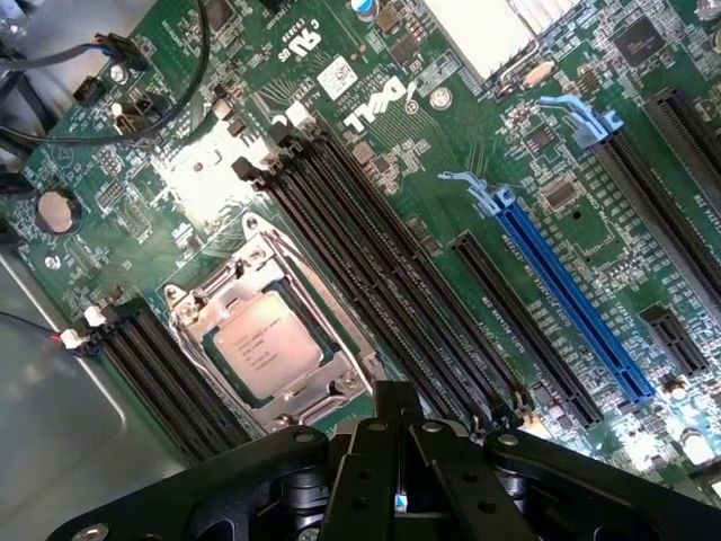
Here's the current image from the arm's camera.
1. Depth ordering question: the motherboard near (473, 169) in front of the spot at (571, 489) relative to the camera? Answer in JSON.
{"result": false}
